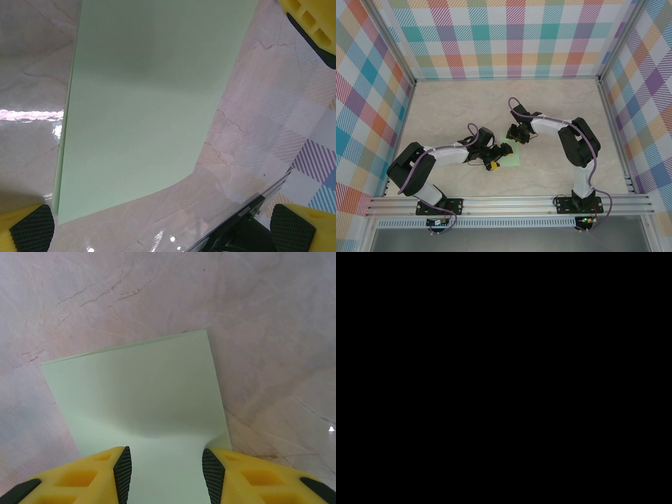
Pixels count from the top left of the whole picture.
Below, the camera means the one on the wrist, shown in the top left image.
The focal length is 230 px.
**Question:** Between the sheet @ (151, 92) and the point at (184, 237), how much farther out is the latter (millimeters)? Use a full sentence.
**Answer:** The depth offset of the point at (184, 237) relative to the sheet @ (151, 92) is 146 millimetres.

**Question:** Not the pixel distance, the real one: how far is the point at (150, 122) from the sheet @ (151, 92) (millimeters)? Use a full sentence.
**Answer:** A straight line from the point at (150, 122) to the sheet @ (151, 92) would be 16 millimetres long.

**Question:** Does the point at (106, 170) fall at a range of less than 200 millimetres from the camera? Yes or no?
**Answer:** yes

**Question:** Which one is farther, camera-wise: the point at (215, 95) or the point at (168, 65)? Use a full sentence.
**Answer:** For the point at (215, 95) versus the point at (168, 65), the deeper object is the point at (215, 95).

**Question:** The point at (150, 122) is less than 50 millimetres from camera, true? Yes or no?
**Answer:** no

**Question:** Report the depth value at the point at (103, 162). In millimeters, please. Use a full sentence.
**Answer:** Measured from the camera, the point at (103, 162) is 102 millimetres away.

